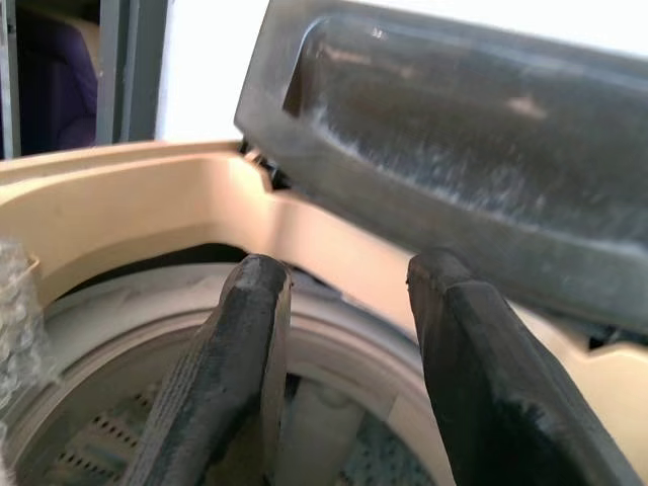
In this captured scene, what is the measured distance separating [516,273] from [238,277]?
10.11 inches

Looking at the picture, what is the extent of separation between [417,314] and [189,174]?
32.3 centimetres

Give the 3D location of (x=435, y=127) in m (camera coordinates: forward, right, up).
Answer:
(0.314, 0.086, 0.085)

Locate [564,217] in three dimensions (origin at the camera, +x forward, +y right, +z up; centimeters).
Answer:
(27.2, 16.0, 1.3)

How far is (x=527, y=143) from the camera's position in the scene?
27.8 centimetres

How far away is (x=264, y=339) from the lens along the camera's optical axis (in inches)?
2.47

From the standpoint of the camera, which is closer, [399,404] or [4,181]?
[4,181]

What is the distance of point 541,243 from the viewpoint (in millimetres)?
276

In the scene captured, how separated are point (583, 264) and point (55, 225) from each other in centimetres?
36.2

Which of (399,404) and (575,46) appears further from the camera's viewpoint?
(399,404)

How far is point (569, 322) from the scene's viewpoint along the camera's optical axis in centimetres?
27.8

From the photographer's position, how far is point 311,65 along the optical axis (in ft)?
1.167

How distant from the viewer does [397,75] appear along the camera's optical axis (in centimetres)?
31.4

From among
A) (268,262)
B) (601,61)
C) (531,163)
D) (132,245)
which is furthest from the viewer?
(132,245)

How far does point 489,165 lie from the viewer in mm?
300

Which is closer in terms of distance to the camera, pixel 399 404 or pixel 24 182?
pixel 24 182

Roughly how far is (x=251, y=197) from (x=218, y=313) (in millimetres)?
333

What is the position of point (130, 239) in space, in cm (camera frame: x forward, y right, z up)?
(34.8, -16.5, -0.2)

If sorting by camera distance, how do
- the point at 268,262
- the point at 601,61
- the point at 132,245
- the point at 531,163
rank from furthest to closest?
1. the point at 132,245
2. the point at 531,163
3. the point at 601,61
4. the point at 268,262

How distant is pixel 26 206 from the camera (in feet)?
0.896

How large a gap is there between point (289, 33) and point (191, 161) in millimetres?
142

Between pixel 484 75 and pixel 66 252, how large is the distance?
32.7 centimetres

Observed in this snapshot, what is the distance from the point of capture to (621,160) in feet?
0.816
